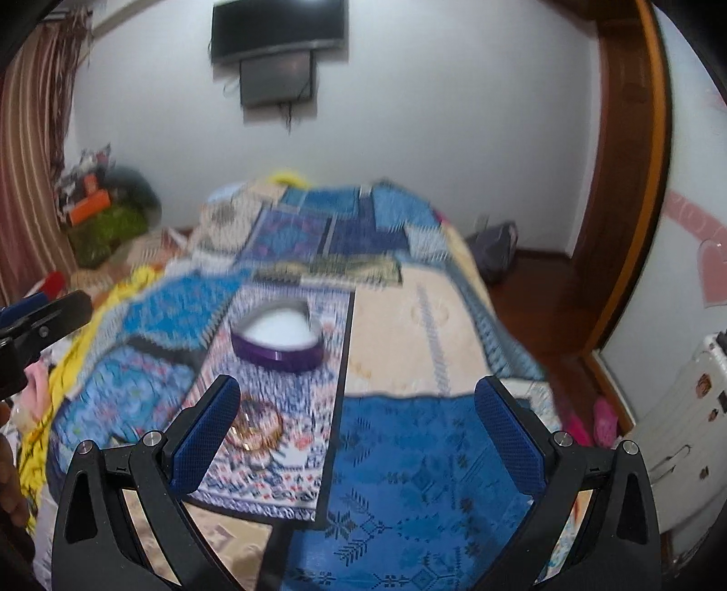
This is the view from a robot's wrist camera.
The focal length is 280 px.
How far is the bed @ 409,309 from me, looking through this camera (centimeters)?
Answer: 38.4 cm.
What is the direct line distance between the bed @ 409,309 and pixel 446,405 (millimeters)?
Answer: 167 mm.
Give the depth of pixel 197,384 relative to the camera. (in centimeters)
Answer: 26.8 cm.
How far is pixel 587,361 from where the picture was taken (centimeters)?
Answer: 89.8 cm.
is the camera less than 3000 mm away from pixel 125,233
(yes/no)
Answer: Yes.
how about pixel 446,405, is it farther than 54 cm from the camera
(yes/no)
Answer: No.
